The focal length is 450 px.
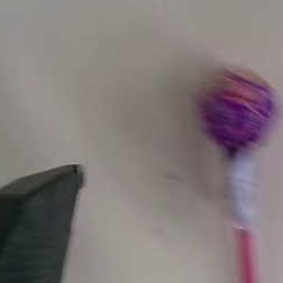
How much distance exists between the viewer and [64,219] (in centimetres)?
9.7

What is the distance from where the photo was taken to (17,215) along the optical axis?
0.243 feet

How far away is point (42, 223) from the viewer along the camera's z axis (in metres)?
0.083

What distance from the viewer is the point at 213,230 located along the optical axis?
5.60 inches

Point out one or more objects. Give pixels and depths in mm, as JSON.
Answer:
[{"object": "purple lollipop", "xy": [240, 111], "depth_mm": 125}]
